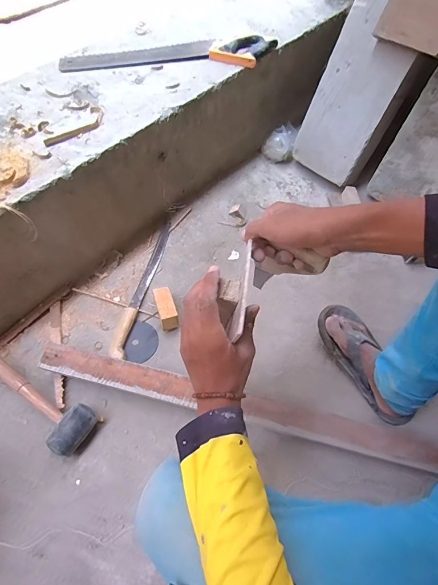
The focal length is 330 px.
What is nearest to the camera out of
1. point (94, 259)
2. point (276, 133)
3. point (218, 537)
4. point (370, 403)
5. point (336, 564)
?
point (218, 537)

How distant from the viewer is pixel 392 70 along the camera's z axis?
2.429 ft

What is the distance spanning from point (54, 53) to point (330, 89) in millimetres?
719

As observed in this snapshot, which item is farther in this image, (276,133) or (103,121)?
(276,133)

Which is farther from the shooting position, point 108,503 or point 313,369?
point 313,369

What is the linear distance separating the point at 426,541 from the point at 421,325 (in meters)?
0.284

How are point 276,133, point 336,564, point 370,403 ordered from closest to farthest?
point 336,564 → point 370,403 → point 276,133

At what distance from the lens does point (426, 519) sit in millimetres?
341

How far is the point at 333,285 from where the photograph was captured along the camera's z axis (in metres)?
0.827

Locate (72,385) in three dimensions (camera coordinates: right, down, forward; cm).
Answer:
(-32.0, 20.4, 71.2)

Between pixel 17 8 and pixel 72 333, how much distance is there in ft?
3.000

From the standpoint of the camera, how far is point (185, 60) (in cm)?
79.8

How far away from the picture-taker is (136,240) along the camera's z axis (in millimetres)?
896

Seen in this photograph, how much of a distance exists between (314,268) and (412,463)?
468 mm

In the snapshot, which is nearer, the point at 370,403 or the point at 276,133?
the point at 370,403

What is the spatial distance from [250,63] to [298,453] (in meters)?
0.877

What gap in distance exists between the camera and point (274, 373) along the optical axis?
2.365 ft

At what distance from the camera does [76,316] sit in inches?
31.12

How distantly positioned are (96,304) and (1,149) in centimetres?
37.5

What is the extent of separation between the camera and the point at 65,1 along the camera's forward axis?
0.910 m

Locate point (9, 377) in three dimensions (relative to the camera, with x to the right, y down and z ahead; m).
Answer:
(-0.424, 0.173, 0.662)

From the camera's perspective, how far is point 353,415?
686 millimetres

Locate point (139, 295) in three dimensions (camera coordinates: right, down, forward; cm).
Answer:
(-19.6, 0.6, 80.5)
